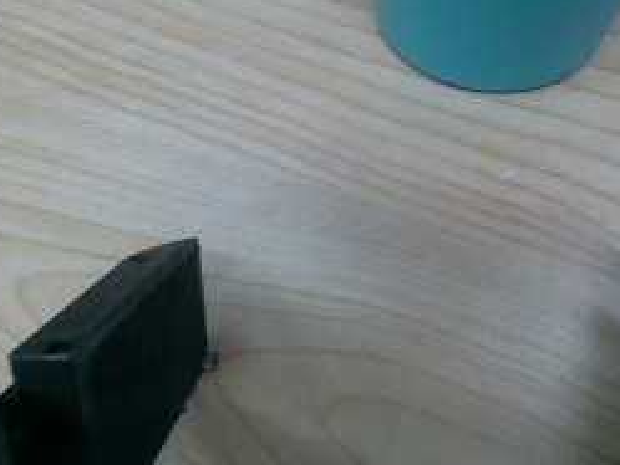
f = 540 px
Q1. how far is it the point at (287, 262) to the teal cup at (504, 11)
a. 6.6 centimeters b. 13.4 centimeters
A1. a

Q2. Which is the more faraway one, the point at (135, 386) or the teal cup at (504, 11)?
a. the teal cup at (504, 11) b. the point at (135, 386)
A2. a

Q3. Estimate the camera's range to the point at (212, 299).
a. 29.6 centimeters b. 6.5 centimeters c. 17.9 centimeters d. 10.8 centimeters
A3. d

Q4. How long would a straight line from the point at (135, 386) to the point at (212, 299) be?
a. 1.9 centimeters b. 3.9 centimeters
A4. b

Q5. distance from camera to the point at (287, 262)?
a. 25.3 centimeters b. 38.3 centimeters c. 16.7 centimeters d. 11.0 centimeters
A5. d

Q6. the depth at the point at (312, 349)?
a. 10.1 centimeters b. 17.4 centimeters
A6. a

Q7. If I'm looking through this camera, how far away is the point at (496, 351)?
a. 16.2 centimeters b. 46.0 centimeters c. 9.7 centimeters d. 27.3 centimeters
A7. c

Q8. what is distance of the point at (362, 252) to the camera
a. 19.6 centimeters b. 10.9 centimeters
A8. b

